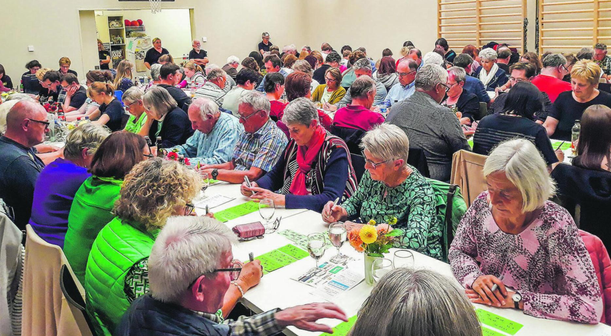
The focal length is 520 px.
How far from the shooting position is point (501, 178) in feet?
6.65

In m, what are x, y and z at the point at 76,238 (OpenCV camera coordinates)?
(-1.14, 0.35, 2.57)

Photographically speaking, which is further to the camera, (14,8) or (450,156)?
(14,8)

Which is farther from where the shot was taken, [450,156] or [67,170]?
[450,156]

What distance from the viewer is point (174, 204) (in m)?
2.20

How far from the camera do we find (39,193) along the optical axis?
3013 mm

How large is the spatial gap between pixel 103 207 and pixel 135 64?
13.2 meters

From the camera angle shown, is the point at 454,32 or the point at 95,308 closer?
the point at 95,308

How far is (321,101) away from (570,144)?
3525 mm

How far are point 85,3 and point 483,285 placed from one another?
13228 millimetres

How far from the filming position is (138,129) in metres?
5.40

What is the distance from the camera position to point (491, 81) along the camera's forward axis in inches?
323

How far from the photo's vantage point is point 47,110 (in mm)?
7091

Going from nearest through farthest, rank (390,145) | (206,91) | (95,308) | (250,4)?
1. (95,308)
2. (390,145)
3. (206,91)
4. (250,4)

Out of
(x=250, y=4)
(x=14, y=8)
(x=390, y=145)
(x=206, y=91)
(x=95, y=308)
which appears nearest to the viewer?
(x=95, y=308)

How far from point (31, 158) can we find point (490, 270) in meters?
3.02

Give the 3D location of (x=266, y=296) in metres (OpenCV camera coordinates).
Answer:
(-0.16, 0.53, 2.15)

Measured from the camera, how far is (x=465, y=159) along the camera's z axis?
135 inches

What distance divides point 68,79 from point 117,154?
592 cm

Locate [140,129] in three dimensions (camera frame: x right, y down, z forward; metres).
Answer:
(-1.69, -0.39, 5.30)

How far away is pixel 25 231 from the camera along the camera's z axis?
2.99 metres

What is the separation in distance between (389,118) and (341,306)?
255cm

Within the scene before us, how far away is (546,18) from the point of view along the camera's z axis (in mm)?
10930
